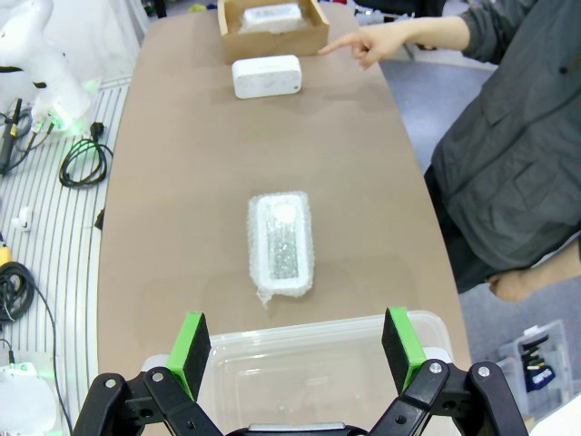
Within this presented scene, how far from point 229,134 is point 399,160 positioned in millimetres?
331

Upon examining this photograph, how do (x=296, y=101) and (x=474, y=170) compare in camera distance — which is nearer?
(x=474, y=170)

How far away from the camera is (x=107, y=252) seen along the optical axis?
1.684 ft

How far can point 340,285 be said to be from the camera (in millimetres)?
503

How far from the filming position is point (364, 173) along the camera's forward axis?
1.932ft

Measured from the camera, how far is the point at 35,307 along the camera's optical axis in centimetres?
58.6

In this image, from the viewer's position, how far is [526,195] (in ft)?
1.560

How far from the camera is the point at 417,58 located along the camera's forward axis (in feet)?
7.008

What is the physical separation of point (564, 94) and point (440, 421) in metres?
0.510

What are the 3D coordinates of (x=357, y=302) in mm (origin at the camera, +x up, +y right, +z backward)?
(-120, 101, -493)

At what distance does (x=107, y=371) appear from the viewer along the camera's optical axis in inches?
17.01

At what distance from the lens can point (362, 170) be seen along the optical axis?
1.940 ft

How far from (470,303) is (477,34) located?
128.9 centimetres

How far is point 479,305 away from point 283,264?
1.374 metres

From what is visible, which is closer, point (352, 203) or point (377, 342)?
point (377, 342)

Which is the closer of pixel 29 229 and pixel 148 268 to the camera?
pixel 148 268

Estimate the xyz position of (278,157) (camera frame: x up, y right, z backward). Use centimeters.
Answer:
(12.2, -2.4, -59.6)
